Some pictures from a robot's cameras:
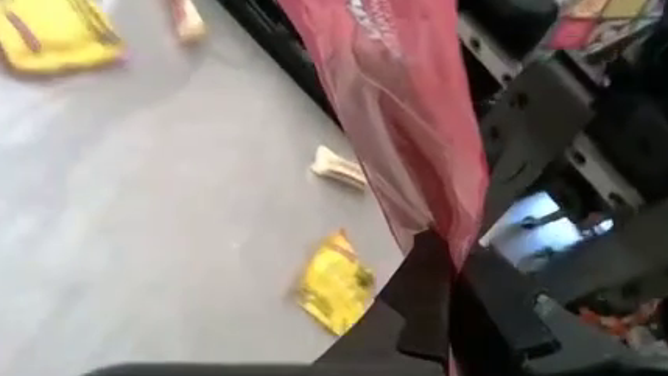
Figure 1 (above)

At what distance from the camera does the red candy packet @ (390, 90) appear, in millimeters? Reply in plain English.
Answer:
Close to 99 millimetres.
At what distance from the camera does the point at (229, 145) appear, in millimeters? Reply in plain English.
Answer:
Looks like 388 millimetres.
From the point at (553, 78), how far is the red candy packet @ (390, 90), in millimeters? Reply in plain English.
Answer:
About 88 millimetres apart.
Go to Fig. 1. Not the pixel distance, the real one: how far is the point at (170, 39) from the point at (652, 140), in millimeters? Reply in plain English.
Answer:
Around 340 millimetres.
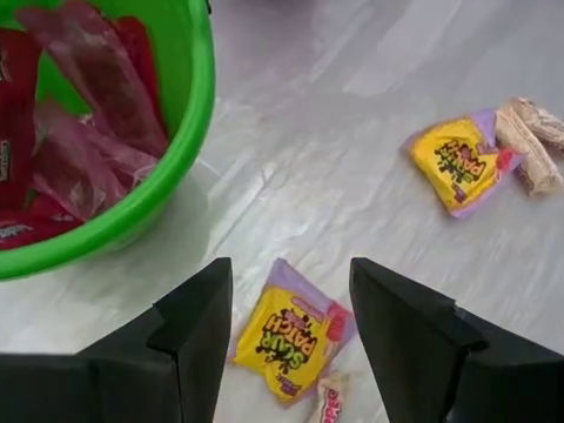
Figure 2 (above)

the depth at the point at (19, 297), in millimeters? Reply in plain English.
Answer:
Maybe 233 millimetres.
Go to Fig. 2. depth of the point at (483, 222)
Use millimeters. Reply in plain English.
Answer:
Somewhere near 312 millimetres.
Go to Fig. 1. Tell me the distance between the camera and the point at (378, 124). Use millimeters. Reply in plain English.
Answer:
Looks like 103 millimetres.
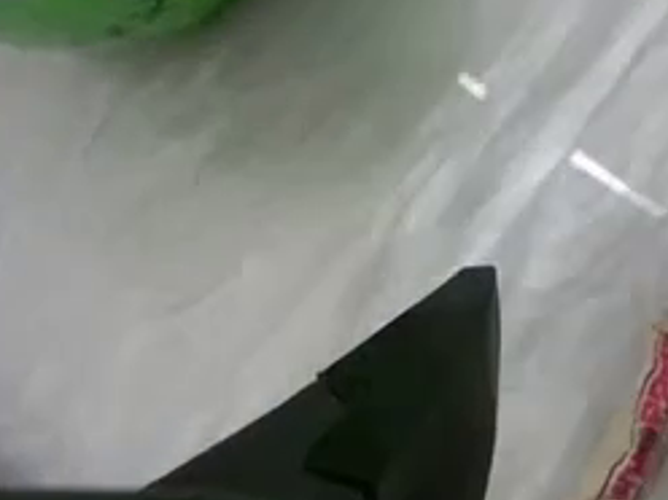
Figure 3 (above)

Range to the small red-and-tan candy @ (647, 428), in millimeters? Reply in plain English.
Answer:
It's roughly 218 millimetres from the lens.
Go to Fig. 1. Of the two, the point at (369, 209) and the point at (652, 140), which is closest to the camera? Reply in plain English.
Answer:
I'd say the point at (652, 140).
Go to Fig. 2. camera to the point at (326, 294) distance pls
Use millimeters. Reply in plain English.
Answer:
Close to 272 millimetres.
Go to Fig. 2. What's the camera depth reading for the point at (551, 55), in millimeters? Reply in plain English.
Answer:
About 379 millimetres from the camera.
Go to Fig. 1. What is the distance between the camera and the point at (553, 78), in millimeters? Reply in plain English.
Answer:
Maybe 159 millimetres.
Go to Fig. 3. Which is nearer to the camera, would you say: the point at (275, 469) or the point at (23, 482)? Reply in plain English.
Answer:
The point at (275, 469) is nearer the lens.
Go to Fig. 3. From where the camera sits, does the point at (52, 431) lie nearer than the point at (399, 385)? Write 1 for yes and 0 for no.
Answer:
0
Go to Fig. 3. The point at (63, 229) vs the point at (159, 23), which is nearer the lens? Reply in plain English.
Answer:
The closer one is the point at (159, 23).
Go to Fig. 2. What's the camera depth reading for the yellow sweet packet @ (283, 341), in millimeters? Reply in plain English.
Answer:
The camera is 238 millimetres from the yellow sweet packet @ (283, 341).
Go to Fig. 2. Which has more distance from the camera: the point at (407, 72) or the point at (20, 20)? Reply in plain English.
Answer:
The point at (407, 72) sits farther back.
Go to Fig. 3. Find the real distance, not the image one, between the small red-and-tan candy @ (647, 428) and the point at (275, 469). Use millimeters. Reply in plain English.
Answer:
I'd say 177 millimetres.
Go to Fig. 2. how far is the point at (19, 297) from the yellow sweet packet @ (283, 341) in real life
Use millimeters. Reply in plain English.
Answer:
Somewhere around 172 millimetres.
